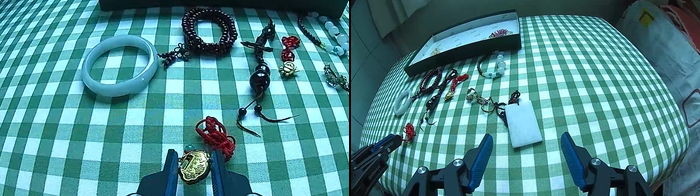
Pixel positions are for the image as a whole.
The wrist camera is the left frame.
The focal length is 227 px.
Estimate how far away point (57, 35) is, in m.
0.22
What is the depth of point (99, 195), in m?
0.13
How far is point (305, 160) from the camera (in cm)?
14.7
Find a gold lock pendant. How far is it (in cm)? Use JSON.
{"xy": [194, 167], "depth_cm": 12.1}
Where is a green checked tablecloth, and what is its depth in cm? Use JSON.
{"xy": [47, 121], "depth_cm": 15.8}
